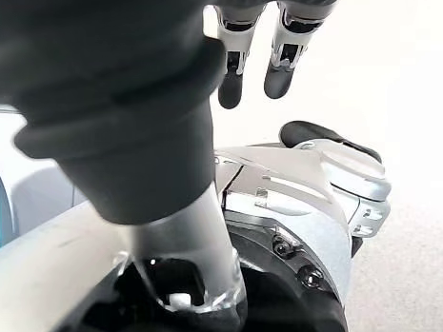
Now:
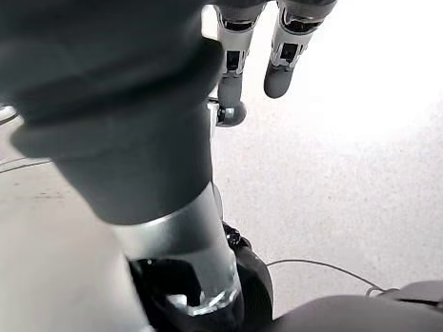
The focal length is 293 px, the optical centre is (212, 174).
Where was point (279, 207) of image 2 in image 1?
[382, 273]
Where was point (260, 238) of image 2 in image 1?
[351, 298]
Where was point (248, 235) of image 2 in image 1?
[337, 290]
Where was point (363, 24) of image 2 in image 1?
out of view
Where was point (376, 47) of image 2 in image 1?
out of view
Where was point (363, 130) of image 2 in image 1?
out of view
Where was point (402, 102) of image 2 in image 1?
out of view
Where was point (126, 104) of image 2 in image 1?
on the gripper
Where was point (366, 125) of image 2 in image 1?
out of view
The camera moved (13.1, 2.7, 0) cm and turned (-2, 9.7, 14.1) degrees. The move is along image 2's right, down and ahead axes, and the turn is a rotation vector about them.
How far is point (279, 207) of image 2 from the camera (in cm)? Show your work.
In image 1: (382, 273)
Lens distortion: small
Without the rotation = (382, 273) rotated by (2, -9.7, -14.1) degrees = (336, 220)
Disparity in x = 336 − 279 = 57 px
Pixels from centre = 336 − 212 = 124 px
Depth = (focal length × move right − pixels from centre × move ahead) ÷ disparity = (293 × 13.1 − 124 × 0) ÷ 57 = (3838.3 − 0) ÷ 57 = 3838.3 ÷ 57 = 67.3 cm
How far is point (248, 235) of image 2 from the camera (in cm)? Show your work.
In image 1: (337, 290)
Lens distortion: small
Without the rotation = (337, 290) rotated by (2, -9.7, -14.1) degrees = (302, 246)
Disparity in x = 302 − 248 = 54 px
Pixels from centre = 302 − 212 = 90 px
Depth = (focal length × move right − pixels from centre × move ahead) ÷ disparity = (293 × 13.1 − 90 × 0) ÷ 54 = (3838.3 − 0) ÷ 54 = 3838.3 ÷ 54 = 71.1 cm
